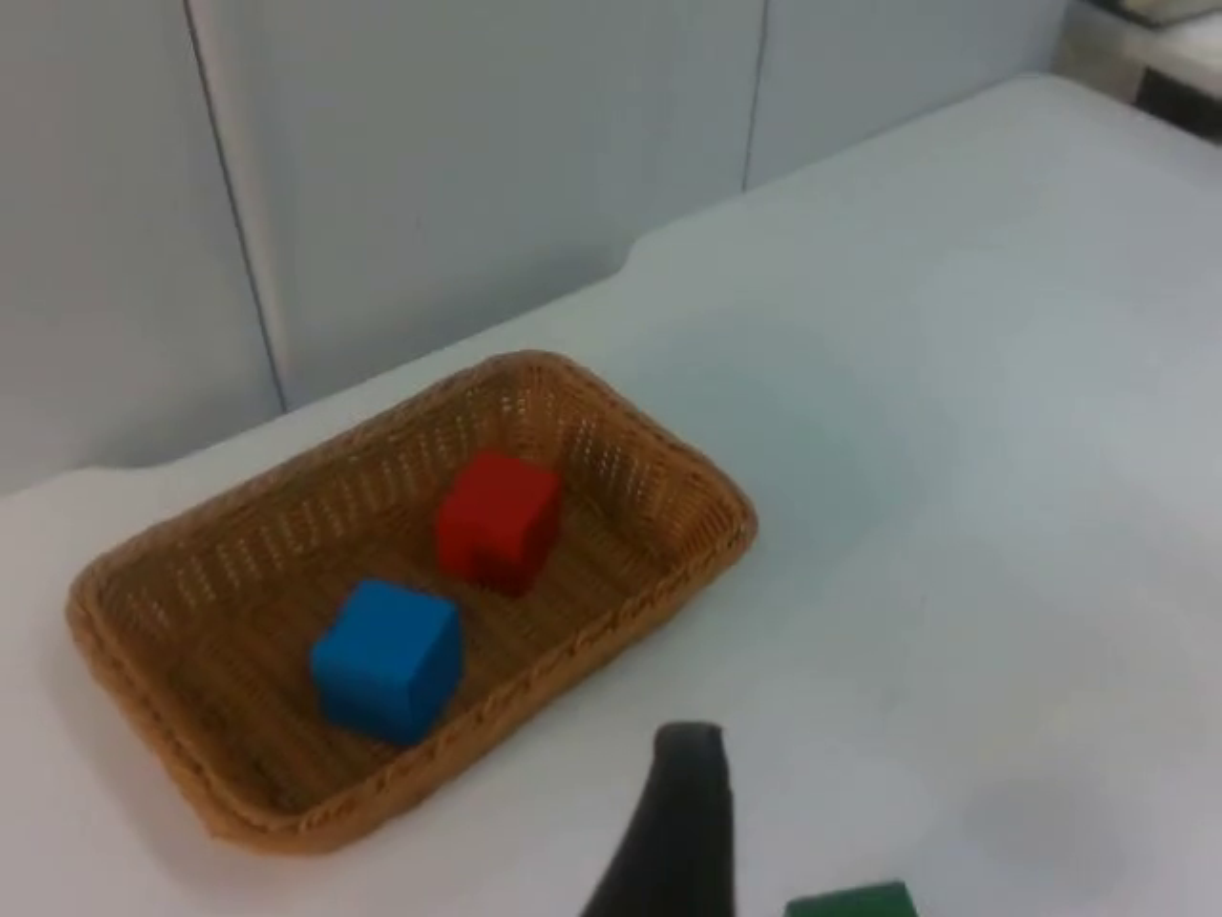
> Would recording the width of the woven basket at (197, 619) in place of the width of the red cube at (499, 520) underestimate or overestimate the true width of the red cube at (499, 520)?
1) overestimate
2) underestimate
1
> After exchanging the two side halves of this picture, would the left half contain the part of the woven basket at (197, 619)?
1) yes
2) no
2
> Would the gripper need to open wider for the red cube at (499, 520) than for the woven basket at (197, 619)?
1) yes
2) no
2
